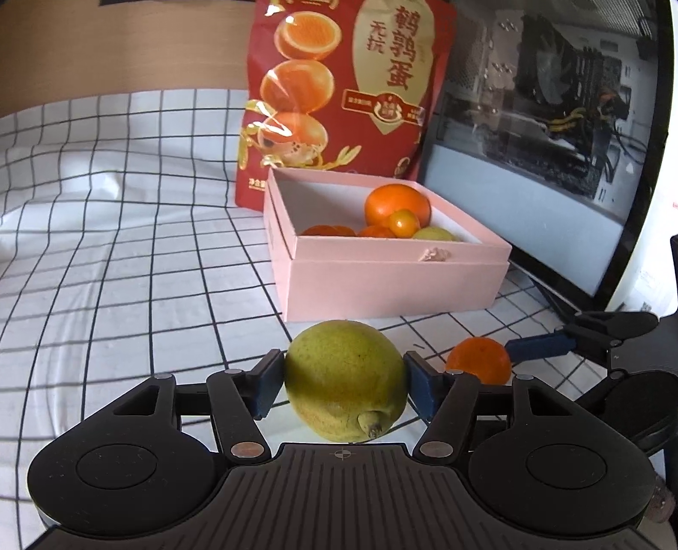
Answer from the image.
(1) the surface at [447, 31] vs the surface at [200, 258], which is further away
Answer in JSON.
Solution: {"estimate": "surface at [447, 31]"}
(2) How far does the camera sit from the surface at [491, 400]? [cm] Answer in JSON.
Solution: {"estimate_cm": 8.1}
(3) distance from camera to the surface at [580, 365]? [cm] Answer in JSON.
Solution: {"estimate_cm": 22.2}
